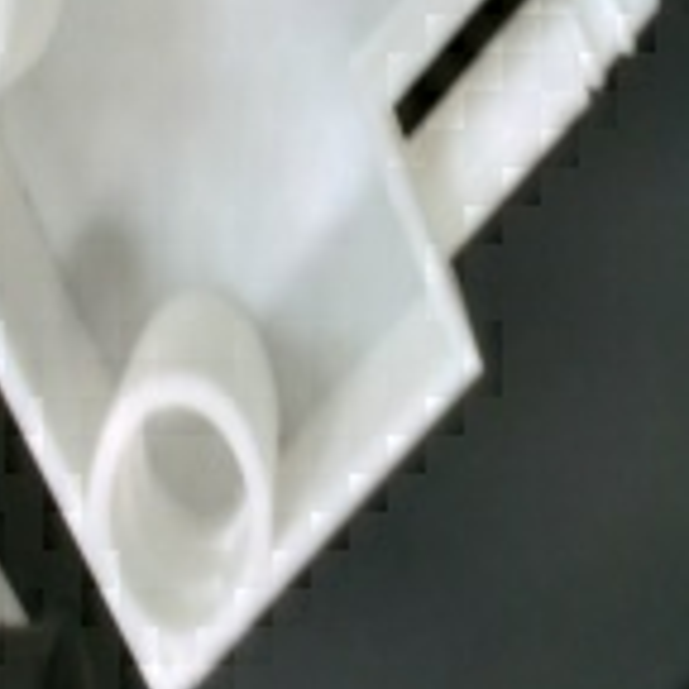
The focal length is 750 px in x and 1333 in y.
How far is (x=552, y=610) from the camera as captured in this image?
6.97 inches

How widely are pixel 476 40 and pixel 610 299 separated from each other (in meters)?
0.044

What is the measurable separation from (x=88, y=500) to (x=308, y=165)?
56 mm

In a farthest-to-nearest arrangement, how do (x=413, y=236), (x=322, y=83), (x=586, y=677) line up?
1. (x=586, y=677)
2. (x=322, y=83)
3. (x=413, y=236)

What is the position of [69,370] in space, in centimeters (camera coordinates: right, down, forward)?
(-5.4, 0.3, 14.9)

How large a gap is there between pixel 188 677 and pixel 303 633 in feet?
0.126

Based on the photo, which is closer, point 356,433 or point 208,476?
point 356,433

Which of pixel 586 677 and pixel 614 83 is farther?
pixel 586 677

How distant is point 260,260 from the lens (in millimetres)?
158

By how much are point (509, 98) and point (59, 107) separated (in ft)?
0.291

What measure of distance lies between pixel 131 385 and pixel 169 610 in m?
0.026

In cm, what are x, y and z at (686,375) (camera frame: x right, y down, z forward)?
(7.5, 0.4, 16.6)

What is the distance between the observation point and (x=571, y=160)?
15.6 cm

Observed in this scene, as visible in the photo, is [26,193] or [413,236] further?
[26,193]

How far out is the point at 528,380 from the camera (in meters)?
0.166

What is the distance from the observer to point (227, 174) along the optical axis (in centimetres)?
15.5

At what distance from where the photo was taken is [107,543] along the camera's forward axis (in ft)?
0.457

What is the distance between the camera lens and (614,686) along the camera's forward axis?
18.1 centimetres

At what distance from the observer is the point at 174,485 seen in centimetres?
16.6

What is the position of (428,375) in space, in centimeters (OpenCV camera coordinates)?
(1.5, 0.3, 13.7)

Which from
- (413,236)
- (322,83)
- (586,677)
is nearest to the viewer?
(413,236)

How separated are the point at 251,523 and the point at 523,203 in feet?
0.222

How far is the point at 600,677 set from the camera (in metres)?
0.181
